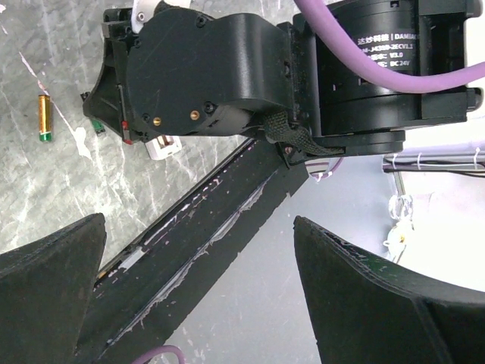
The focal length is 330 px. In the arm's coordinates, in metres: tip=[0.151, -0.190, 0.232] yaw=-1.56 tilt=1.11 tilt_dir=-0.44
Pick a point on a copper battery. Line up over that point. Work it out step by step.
Copper battery: at (43, 98)
Spot straight below the gripper: (56, 209)
Offset right in the picture ≈ -0.018 m
Offset up in the picture ≈ 0.101 m
Picture right, in the arm's axes = (cos(yaw), sin(yaw)) = (cos(-1.56), sin(-1.56)) = (0.011, -1.000)
Picture up, in the arm's axes = (-sin(yaw), cos(yaw)) = (1.000, 0.011)
Move = offset right · picture right + offset up · picture up = -0.018 · (0.011, -1.000) + 0.101 · (1.000, 0.011) = (0.101, 0.019) m
New position = tip + move = (0.151, -0.190) + (0.101, 0.019) = (0.252, -0.171) m
Length of the move = √(0.101² + 0.019²) = 0.103 m
Lined up to begin with (within 0.02 m)? 0.103 ≥ 0.02, so no
